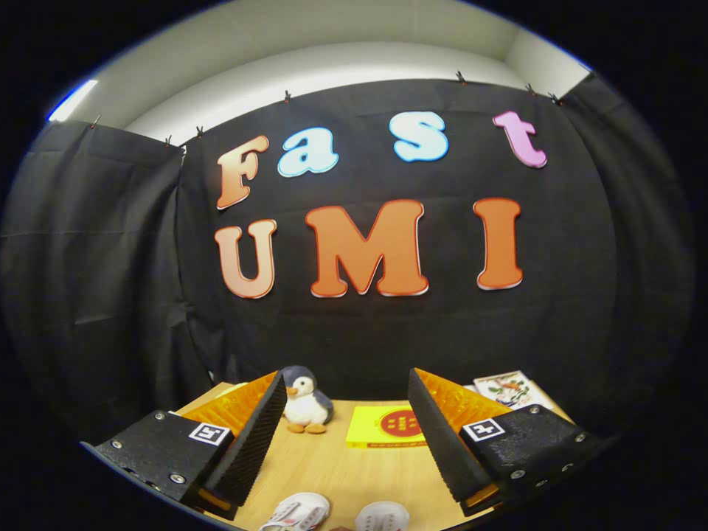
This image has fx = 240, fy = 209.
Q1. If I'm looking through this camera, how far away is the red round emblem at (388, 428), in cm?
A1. 44.3 cm.

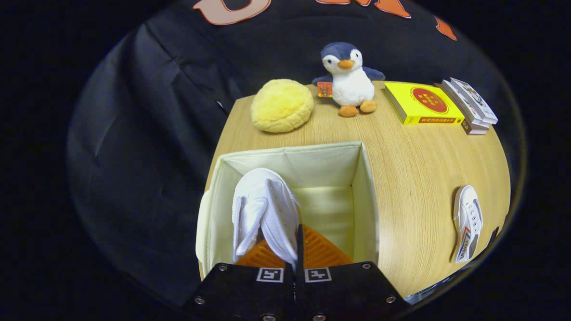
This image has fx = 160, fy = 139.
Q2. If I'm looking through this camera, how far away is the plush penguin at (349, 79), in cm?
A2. 31.5 cm.

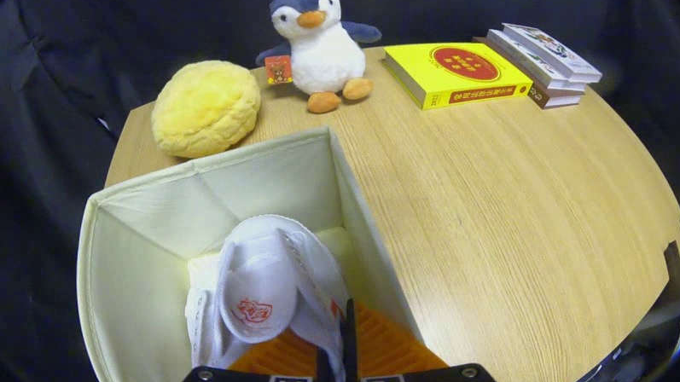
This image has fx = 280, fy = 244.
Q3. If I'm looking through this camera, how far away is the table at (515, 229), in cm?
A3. 30.1 cm.

